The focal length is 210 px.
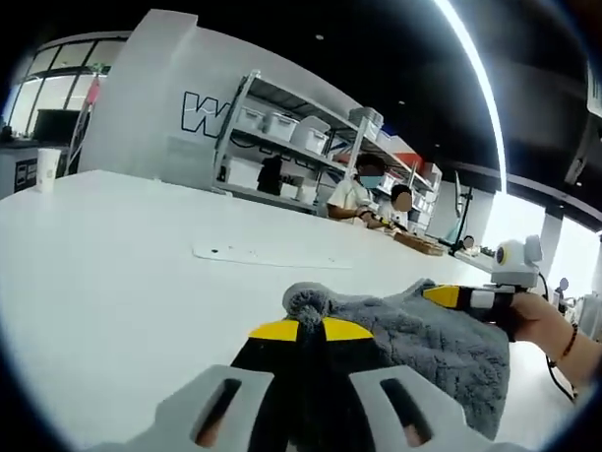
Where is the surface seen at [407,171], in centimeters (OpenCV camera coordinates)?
(192.1, -98.1, 331.8)

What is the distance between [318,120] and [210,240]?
2.11m

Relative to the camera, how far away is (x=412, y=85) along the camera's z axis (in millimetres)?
2076

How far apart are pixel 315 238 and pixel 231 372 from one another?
20.06 inches

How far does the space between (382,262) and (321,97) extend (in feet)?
9.49

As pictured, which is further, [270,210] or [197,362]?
[270,210]

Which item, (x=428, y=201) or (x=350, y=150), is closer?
(x=350, y=150)

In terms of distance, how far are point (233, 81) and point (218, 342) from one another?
2.73 metres

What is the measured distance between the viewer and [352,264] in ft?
1.42

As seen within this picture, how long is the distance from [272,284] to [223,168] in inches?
83.36

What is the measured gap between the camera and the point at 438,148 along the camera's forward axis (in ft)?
11.83

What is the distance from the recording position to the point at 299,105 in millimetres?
2153

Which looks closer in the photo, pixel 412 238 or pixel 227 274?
pixel 227 274

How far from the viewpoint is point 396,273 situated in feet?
1.51

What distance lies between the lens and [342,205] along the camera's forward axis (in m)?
1.62

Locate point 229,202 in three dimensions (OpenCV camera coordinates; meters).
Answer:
(-0.250, -0.082, 0.697)

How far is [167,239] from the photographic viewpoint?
9.91 inches

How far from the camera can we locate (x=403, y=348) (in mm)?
103

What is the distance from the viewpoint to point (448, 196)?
16.102 ft

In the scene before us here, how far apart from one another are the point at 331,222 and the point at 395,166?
9.670ft

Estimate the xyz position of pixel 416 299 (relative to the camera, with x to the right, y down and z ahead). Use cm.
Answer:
(12.9, 8.3, 19.8)

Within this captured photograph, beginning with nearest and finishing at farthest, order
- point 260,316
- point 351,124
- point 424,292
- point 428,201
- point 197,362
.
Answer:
point 197,362, point 260,316, point 424,292, point 351,124, point 428,201

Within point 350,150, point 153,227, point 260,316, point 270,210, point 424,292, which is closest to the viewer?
point 260,316
